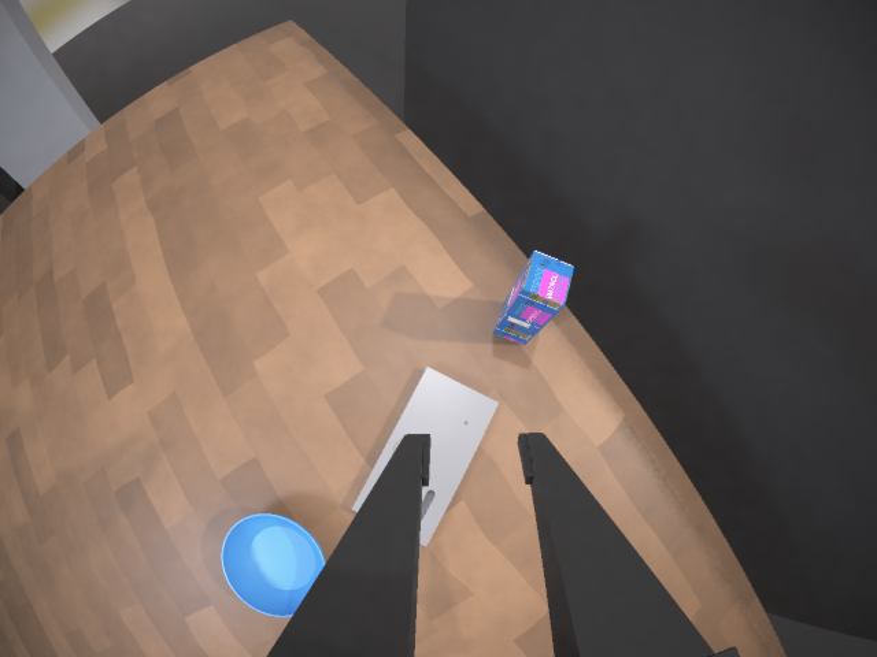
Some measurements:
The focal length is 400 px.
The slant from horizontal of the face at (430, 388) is 0°.
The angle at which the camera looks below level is 72°.
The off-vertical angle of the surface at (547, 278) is 90°.
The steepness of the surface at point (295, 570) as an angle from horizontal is 0°.
